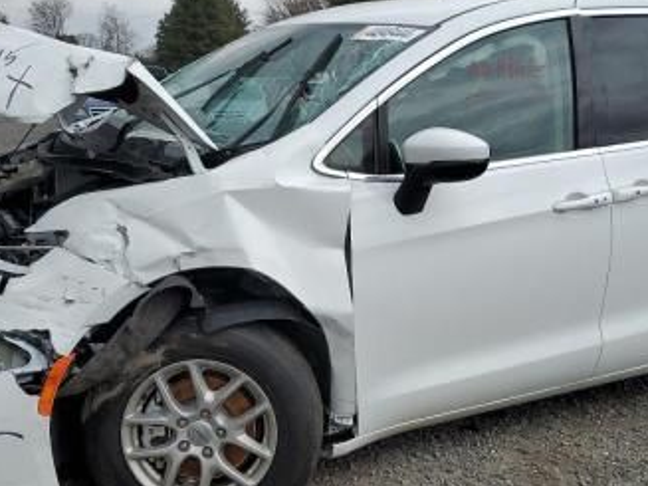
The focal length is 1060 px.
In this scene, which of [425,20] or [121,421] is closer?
[121,421]

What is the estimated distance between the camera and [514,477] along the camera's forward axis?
12.4ft

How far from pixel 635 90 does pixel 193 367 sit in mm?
2020

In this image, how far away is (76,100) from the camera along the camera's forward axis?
3395mm

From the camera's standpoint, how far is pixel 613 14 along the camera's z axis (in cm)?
409

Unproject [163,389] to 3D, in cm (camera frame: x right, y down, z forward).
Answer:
(-50, 46, 330)

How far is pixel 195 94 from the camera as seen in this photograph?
4.24m

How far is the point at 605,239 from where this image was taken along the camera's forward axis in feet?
12.7

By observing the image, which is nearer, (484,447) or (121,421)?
(121,421)

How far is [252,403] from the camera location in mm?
3395

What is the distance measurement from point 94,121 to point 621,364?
7.28 feet

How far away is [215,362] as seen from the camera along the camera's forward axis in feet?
10.9

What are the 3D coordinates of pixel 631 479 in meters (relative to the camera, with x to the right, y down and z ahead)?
(1.11, 0.85, 3.77)

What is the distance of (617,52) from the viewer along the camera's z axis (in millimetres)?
4050

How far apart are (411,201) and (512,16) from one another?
889mm

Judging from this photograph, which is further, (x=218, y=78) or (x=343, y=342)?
(x=218, y=78)

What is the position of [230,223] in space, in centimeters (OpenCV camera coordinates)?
(-29, -6, 333)

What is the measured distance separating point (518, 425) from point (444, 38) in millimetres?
1597

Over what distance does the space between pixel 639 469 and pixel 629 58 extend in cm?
156

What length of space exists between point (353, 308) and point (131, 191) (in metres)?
0.80

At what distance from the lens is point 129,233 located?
332cm
